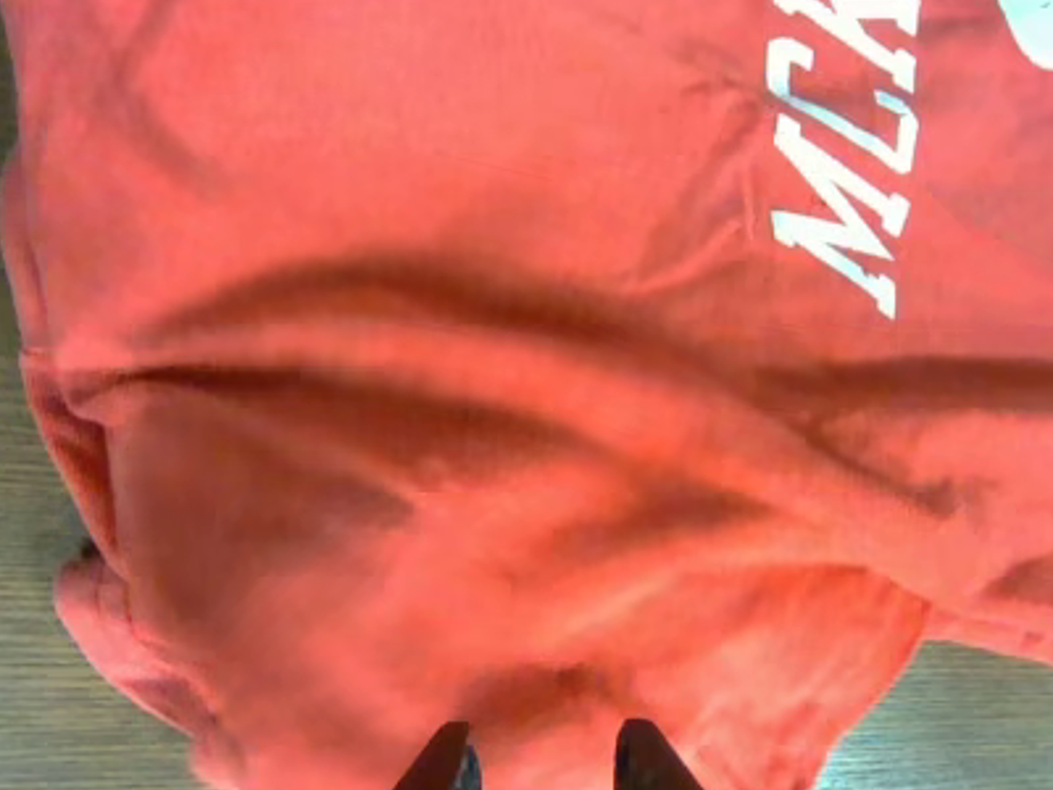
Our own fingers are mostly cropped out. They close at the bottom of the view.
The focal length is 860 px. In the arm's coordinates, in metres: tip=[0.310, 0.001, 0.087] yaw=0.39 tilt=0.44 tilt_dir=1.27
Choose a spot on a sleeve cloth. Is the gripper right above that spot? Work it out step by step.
Sleeve cloth: at (498, 383)
Spot straight below the gripper: (431, 586)
Error right in the image ≈ 0.016 m
Error up in the image ≈ 0.040 m
Image right, in the arm's axes = (cos(yaw), sin(yaw)) = (cos(0.39), sin(0.39)) = (0.925, 0.380)
Image up, in the arm's axes = (-sin(yaw), cos(yaw)) = (-0.380, 0.925)
Move = error right × image right + error up × image up = 0.016 × (0.925, 0.380) + 0.040 × (-0.380, 0.925) = (0.000, 0.043) m
Goal = tip + move = (0.310, 0.001) + (0.000, 0.043) = (0.310, 0.044) m
Length of the move = √(0.000² + 0.043²) = 0.043 m
Lined up (within 0.02 m)? 0.043 ≥ 0.02, so no
